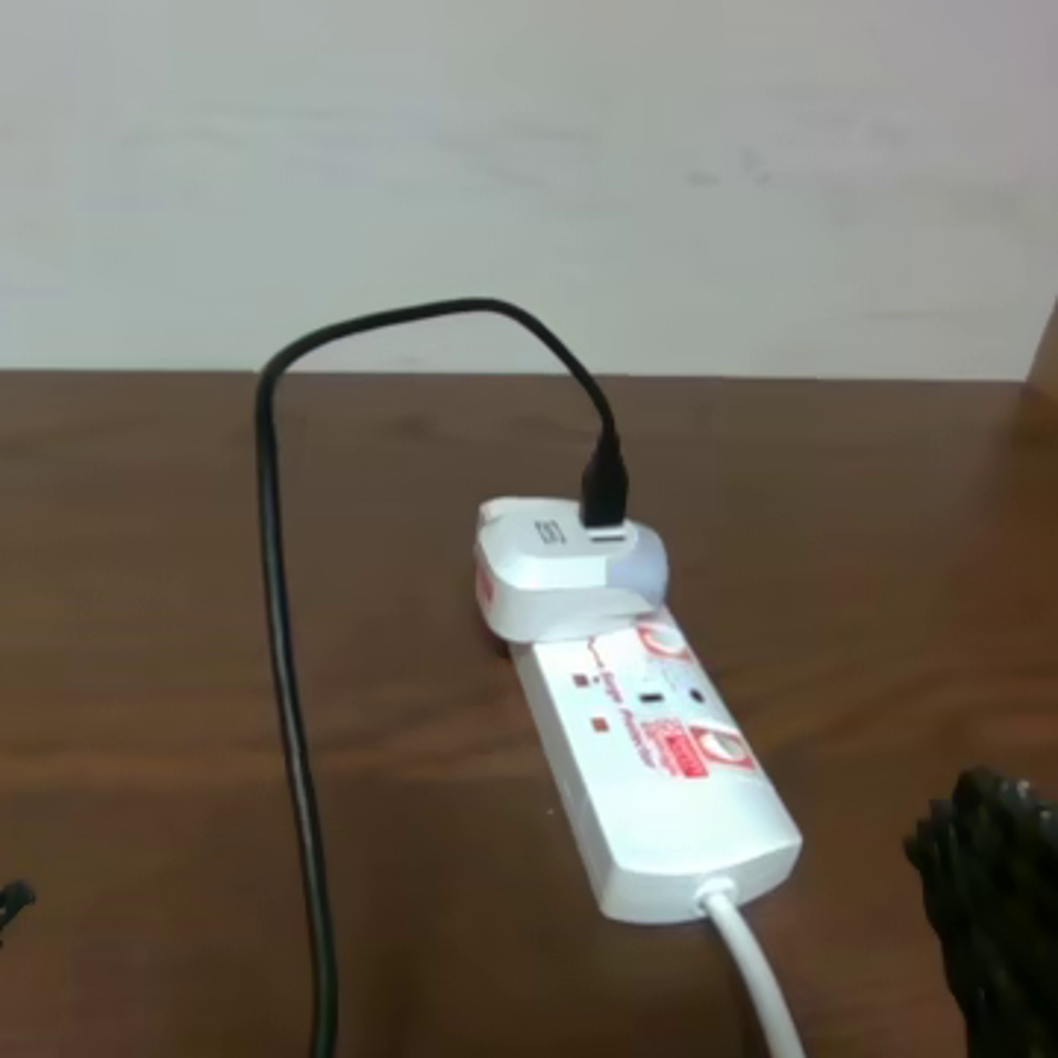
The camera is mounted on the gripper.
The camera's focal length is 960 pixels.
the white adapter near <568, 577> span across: 7.0 cm
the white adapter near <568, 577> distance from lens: 34.1 cm
